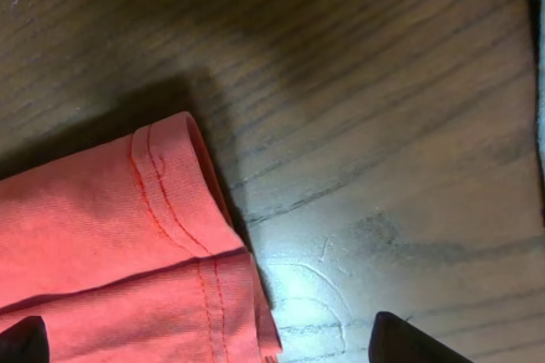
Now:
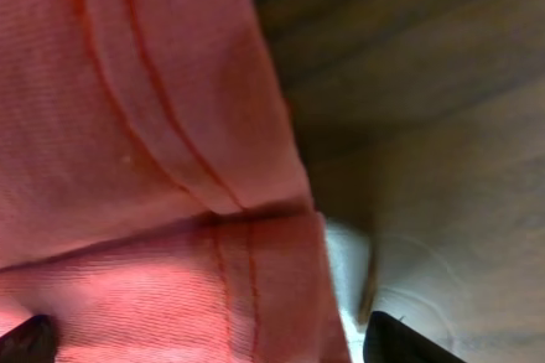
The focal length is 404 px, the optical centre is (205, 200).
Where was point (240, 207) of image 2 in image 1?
[210, 253]
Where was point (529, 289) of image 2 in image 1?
[374, 290]
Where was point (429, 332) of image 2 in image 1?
[325, 319]
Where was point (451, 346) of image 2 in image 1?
[339, 327]
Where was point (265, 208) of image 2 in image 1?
[221, 253]
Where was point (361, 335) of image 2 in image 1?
[286, 323]
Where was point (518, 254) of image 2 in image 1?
[363, 270]
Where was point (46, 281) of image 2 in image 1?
[101, 299]
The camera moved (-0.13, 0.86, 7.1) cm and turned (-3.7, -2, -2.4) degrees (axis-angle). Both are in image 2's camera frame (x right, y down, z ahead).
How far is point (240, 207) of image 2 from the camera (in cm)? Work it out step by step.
In image 1: (210, 253)
Lens distortion: small
With the camera's turn undone = (210, 253) rotated by (3.7, 2, 2.4) degrees = (222, 227)
Disparity in y = 227 - 207 = 20 px
Pixels from centre = 227 - 200 = 27 px
Depth = (focal length × move down - pixels from centre × move ahead) / disparity = (404 × 0.86 - 27 × 7.1) / 20 = (347.44 - 191.7) / 20 = 155.74 / 20 = 7.8 cm
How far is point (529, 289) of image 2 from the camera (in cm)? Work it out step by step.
In image 1: (374, 290)
Lens distortion: small
With the camera's turn undone = (374, 290) rotated by (3.7, 2, 2.4) degrees = (385, 271)
Disparity in x = 385 - 529 = -144 px
Pixels from centre = 385 - 205 = 180 px
Depth = (focal length × move right - pixels from centre × move ahead) / disparity = (404 × (-0.13) - 180 × 7.1) / (-144) = (-52.52 - 1278) / (-144) = -1330.52 / (-144) = 9.2 cm
